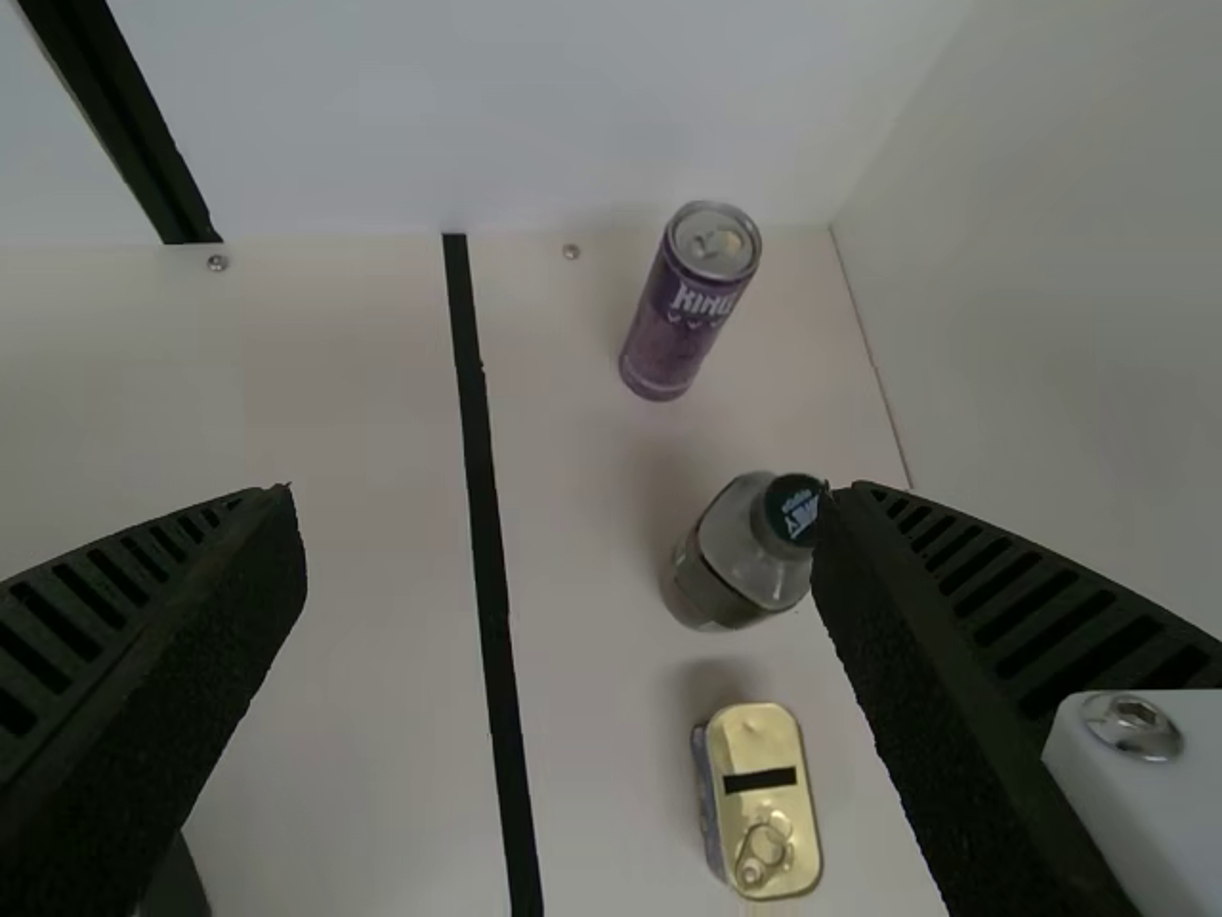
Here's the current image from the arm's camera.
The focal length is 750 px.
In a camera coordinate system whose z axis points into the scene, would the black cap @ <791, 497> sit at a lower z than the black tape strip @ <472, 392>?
yes
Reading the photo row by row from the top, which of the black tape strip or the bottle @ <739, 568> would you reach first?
the black tape strip
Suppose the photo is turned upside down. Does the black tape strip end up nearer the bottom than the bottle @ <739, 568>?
yes
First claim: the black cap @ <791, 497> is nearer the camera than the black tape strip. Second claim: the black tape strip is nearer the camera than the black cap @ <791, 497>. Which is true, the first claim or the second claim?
the first claim
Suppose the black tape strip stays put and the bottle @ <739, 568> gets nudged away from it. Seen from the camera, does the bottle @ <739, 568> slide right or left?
right
